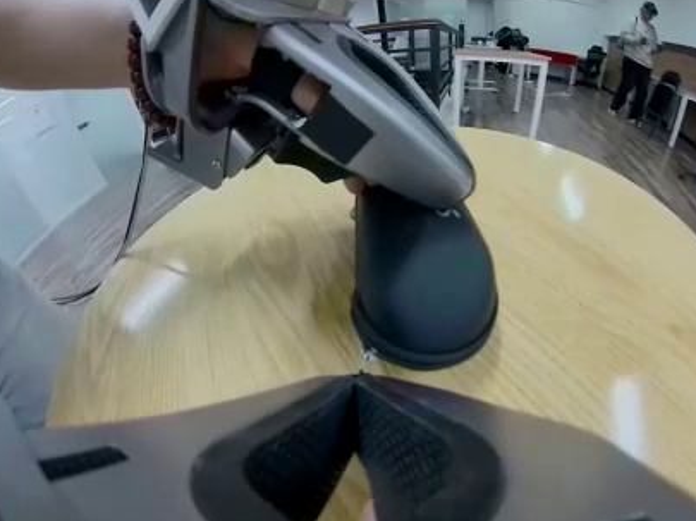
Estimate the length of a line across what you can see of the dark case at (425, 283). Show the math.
Physical size ~ 8.2 cm
Opposite edges: (423, 369), (428, 207)
Size in pixels = sqrt((428 - 423)**2 + (369 - 207)**2) = 162 px
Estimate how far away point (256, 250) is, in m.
0.215
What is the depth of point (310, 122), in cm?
10.9
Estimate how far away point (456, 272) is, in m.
0.119
